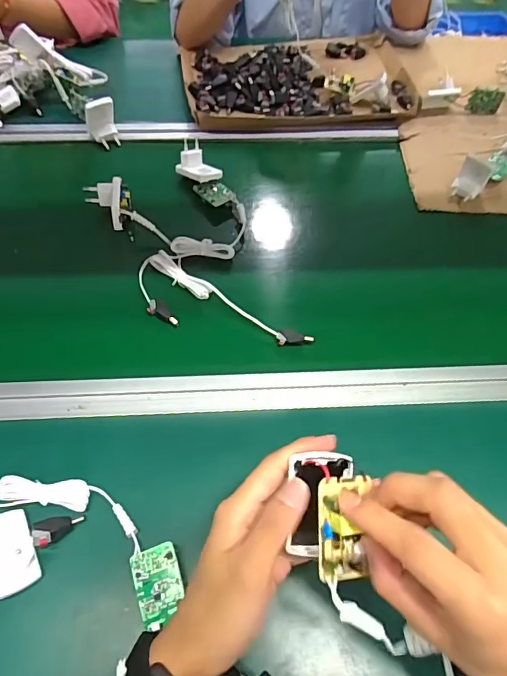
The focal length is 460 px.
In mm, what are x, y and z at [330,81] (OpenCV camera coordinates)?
(126, -418, 752)

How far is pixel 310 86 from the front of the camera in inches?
29.87

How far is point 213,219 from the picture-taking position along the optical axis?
635 millimetres

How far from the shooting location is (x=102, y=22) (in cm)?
85.8

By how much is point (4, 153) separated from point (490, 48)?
0.929 m

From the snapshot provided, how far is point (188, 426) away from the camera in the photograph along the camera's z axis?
1.402 feet

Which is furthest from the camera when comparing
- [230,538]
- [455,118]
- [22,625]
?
[455,118]

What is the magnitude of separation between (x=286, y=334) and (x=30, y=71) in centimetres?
59.0

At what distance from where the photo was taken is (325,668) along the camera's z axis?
0.334 m

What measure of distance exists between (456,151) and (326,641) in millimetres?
670

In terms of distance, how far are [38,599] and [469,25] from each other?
2.036 metres

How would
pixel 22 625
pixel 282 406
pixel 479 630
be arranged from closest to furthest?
pixel 479 630 < pixel 22 625 < pixel 282 406

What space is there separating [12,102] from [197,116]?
28.6 cm

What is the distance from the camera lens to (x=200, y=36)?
0.843 m

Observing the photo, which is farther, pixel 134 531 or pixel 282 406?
pixel 282 406

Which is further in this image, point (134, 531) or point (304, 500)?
point (134, 531)

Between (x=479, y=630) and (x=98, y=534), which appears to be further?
(x=98, y=534)

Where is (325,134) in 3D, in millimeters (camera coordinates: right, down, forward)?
(115, -323, 734)

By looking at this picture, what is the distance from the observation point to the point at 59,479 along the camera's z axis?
0.396 m

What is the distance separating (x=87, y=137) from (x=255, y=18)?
1.496 ft

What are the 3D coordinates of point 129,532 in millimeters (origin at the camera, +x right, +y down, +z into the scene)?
(-100, 158, 374)

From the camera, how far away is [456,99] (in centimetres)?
74.5

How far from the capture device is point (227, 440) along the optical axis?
16.81 inches
